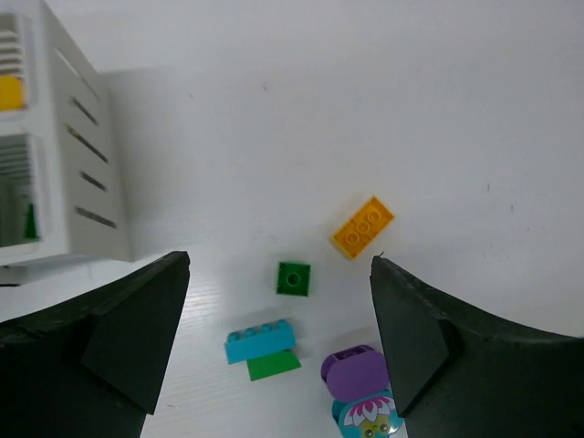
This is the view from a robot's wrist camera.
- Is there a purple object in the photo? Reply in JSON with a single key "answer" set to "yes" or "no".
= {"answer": "yes"}
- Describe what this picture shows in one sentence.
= Two black gripper fingers reach over a white surface scattered with colorful toy bricks and a couple of other small toys, with a white container at the left.
- depth of the orange brick seen at (x=363, y=226)
Measure in inches. Leave out the unit.
= 14.4
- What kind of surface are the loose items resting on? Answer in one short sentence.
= They are resting on a plain white surface.
